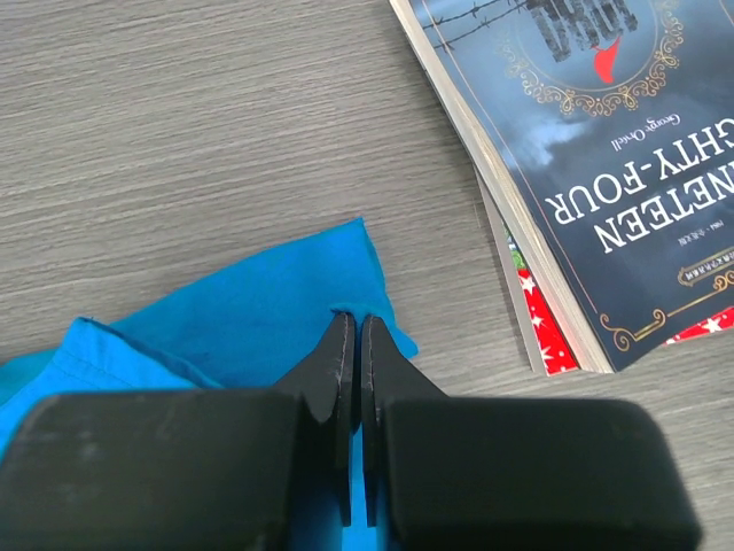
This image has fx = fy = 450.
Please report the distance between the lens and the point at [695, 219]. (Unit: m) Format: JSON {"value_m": 0.199}
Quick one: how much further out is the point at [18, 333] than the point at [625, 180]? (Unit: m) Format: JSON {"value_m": 0.033}
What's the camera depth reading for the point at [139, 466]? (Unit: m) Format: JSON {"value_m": 0.032}
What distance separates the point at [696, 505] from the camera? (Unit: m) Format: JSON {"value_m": 0.221}
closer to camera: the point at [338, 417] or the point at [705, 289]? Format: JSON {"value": "point at [338, 417]"}
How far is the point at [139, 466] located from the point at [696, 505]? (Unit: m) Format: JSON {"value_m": 0.279}
